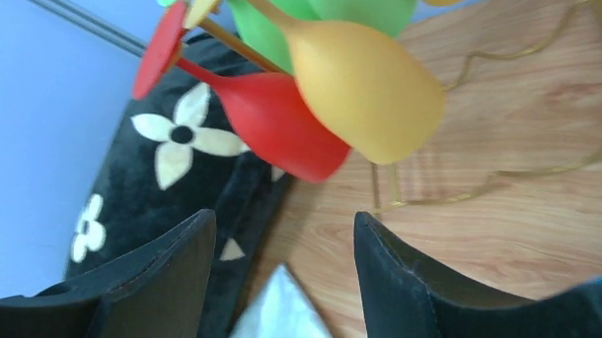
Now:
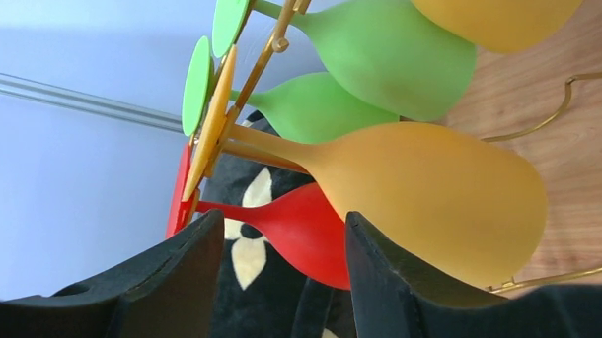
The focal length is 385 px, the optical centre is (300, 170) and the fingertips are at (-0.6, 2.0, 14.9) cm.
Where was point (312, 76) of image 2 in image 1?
out of view
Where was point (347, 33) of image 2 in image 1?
out of view
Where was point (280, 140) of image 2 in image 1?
[272, 7]
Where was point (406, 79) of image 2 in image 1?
[363, 5]
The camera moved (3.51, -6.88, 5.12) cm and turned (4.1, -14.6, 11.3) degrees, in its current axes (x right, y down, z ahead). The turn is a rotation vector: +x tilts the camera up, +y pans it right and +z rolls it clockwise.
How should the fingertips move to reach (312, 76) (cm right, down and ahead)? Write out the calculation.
Match in image 1: out of view, so can't triangulate
Depth by eye ≈ 32.0 cm
Right of the camera = (x − centre x) × depth / focal length = (312 − 300) × 32.0 / 385 = 1.0 cm
Down from the camera = (y − centre y) × depth / focal length = (76 − 170) × 32.0 / 385 = -7.8 cm
From the fingertips = (right, down, depth) − fingertips = (1.0, -7.8, 32.0) − (-0.6, 2.0, 14.9) = (1.6, -9.8, 17.1) cm
Between the fingers? no
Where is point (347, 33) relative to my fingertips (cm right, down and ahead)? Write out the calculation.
Match in image 1: out of view, so can't triangulate
Depth by eye ≈ 24.6 cm
Right of the camera = (x − centre x) × depth / focal length = (347 − 300) × 24.6 / 385 = 3.0 cm
Down from the camera = (y − centre y) × depth / focal length = (33 − 170) × 24.6 / 385 = -8.8 cm
From the fingertips = (right, down, depth) − fingertips = (3.0, -8.8, 24.6) − (-0.6, 2.0, 14.9) = (3.6, -10.8, 9.7) cm
Between the fingers? no
